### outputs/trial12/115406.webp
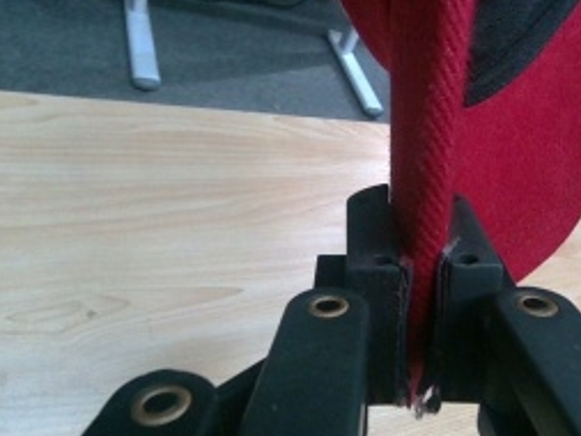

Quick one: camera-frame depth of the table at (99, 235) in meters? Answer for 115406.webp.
Depth: 0.347 m.
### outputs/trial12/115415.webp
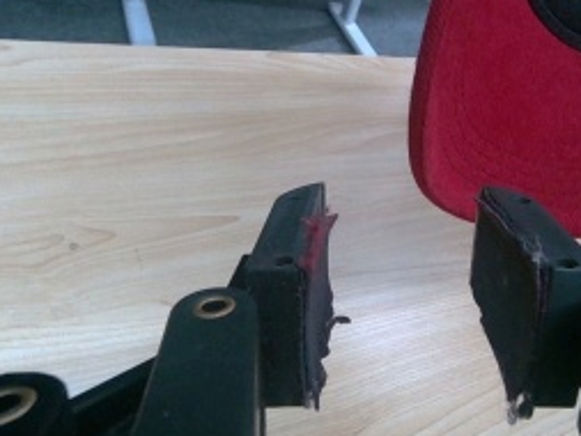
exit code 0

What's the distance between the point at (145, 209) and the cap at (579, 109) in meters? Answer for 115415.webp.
They're about 0.242 m apart.
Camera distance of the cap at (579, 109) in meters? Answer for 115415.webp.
Roughly 0.176 m.
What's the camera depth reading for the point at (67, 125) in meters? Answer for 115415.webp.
Roughly 0.348 m.
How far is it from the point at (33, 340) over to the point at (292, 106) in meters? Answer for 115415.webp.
Somewhere around 0.258 m.
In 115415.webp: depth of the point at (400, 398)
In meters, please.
0.261 m, roughly.
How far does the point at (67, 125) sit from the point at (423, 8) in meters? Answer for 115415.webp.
About 2.185 m apart.
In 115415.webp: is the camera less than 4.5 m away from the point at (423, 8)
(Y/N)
Y.
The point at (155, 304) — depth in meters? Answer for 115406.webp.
That's 0.325 m.
